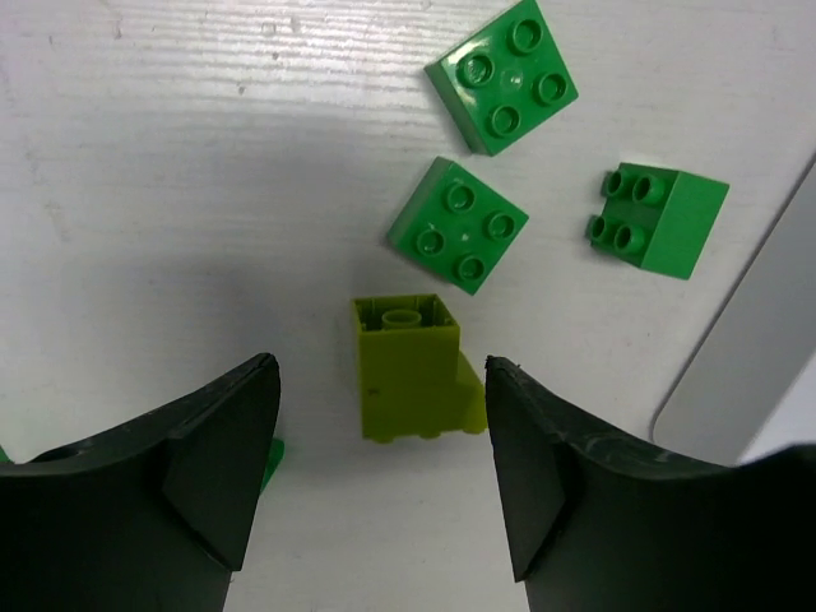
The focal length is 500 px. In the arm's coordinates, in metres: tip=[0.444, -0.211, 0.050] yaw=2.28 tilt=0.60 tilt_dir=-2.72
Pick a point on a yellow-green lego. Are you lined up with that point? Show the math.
Yellow-green lego: at (421, 388)
Spot straight below the gripper: (378, 360)
Error right in the picture ≈ 0.014 m
Error up in the picture ≈ -0.010 m
Picture right, in the arm's axes = (cos(yaw), sin(yaw)) = (cos(2.28), sin(2.28)) = (-0.651, 0.759)
Picture up, in the arm's axes = (-sin(yaw), cos(yaw)) = (-0.759, -0.651)
Move = error right · picture right + error up · picture up = 0.014 · (-0.651, 0.759) + (-0.010) · (-0.759, -0.651) = (-0.002, 0.017) m
Target = tip + move = (0.444, -0.211) + (-0.002, 0.017) = (0.442, -0.194) m
Length of the move = √((-0.002)² + 0.017²) = 0.017 m
Lined up (within 0.02 m)? 0.017 < 0.02, so yes
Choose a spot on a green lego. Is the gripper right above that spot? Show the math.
Green lego: at (502, 82)
Spot straight below the gripper: (378, 360)
Error right in the picture ≈ 0.038 m
Error up in the picture ≈ 0.079 m
Picture right, in the arm's axes = (cos(yaw), sin(yaw)) = (cos(2.28), sin(2.28)) = (-0.651, 0.759)
Picture up, in the arm's axes = (-sin(yaw), cos(yaw)) = (-0.759, -0.651)
Move = error right · picture right + error up · picture up = 0.038 · (-0.651, 0.759) + 0.079 · (-0.759, -0.651) = (-0.085, -0.023) m
Target = tip + move = (0.444, -0.211) + (-0.085, -0.023) = (0.359, -0.234) m
Length of the move = √((-0.085)² + (-0.023)²) = 0.088 m
Lined up (within 0.02 m)? 0.088 ≥ 0.02, so no
